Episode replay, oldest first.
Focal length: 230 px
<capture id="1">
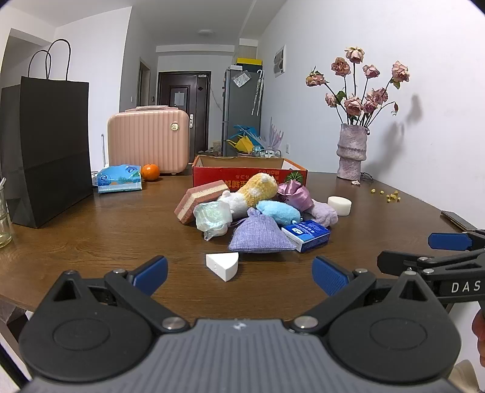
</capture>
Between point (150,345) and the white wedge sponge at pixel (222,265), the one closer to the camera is point (150,345).
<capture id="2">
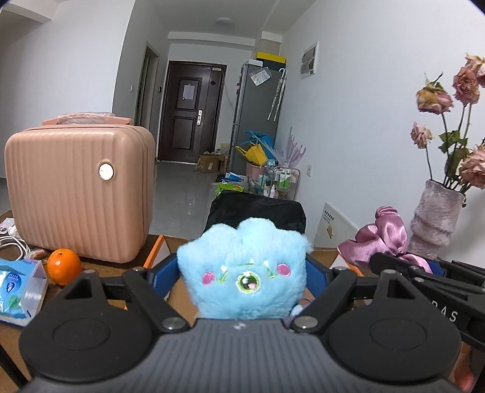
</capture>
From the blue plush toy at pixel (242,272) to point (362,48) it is 154.3cm.
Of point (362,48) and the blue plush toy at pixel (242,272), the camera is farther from point (362,48).
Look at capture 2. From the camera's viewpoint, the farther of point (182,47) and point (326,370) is point (182,47).
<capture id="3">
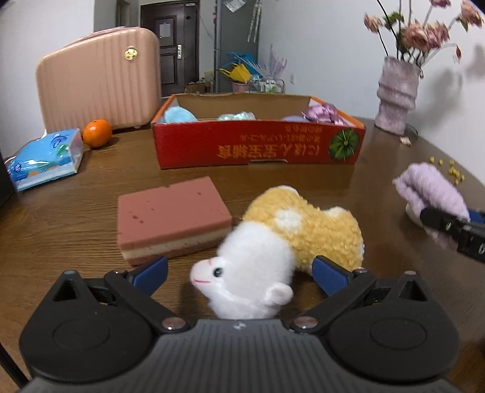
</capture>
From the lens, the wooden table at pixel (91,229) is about 21.3cm away.
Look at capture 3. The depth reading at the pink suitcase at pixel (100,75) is 35.6cm.
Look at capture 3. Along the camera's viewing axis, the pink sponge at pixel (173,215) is 19.2cm out.
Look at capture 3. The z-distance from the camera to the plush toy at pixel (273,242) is 14.9cm.
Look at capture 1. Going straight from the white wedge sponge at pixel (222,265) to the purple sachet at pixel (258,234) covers 7.8cm.
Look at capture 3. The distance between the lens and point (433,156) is 42.8cm.
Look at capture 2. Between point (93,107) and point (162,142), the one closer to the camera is point (93,107).
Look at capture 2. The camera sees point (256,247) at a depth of 12.6cm.
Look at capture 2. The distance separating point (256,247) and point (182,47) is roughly 486.9cm.
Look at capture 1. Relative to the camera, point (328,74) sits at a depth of 134.5cm.
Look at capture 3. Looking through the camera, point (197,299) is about 16.3cm away.
